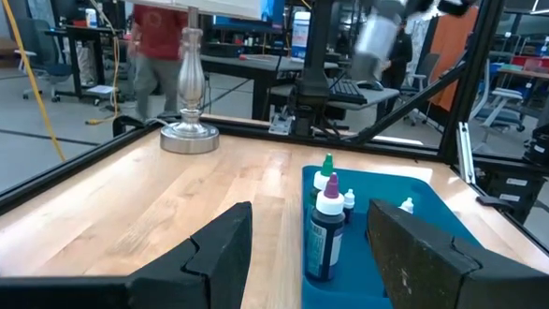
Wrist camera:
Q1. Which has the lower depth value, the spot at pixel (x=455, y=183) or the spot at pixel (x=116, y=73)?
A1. The spot at pixel (x=455, y=183).

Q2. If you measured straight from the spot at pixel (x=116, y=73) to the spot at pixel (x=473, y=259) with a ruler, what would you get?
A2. 480 centimeters.

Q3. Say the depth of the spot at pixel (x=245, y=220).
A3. 9 centimeters.

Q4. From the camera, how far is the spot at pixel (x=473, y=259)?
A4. 6 centimeters.

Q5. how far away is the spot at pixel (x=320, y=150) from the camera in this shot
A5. 75 centimeters.

